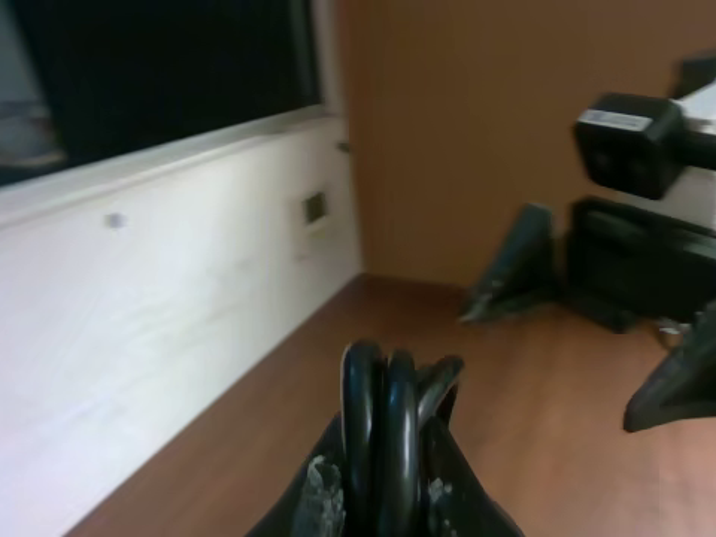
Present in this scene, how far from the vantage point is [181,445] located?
71.8 cm

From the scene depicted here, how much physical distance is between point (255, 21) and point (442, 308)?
714 millimetres

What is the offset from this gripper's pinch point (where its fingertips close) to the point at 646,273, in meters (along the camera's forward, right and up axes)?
(0.142, 0.141, 0.031)

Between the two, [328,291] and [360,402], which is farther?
[328,291]

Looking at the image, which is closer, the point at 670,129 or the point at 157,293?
the point at 670,129

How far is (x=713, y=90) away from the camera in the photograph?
21.2cm

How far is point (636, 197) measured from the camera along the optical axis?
0.251 metres

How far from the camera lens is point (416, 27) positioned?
0.912m

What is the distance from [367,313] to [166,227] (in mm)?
458

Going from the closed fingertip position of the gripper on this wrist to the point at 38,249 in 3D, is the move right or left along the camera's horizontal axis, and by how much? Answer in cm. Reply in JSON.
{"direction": "left", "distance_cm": 34.6}

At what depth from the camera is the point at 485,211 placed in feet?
3.237

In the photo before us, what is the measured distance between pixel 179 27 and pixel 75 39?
14.89 inches

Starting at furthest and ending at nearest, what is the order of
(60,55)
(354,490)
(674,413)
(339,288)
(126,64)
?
(60,55), (126,64), (339,288), (674,413), (354,490)

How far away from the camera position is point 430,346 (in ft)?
2.884

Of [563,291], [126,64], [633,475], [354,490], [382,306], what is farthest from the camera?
[126,64]

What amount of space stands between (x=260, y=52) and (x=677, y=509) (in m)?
1.077

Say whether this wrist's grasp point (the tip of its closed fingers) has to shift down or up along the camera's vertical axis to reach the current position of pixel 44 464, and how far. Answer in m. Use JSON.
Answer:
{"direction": "down", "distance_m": 0.189}

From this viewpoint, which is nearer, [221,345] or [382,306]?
[221,345]

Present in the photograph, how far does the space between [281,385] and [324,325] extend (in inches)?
7.50

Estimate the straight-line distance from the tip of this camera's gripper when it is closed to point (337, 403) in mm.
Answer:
693

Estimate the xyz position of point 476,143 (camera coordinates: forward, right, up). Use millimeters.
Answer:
(942, 235, 246)

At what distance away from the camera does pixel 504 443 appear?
2.128 feet

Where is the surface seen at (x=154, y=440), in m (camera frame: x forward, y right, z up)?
(0.705, -0.286, -0.243)

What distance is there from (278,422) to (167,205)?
35.3 centimetres

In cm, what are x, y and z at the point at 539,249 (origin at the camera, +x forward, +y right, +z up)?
(27.0, 10.4, 1.1)

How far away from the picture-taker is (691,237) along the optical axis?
0.714 ft

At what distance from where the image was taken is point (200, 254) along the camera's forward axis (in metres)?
0.739
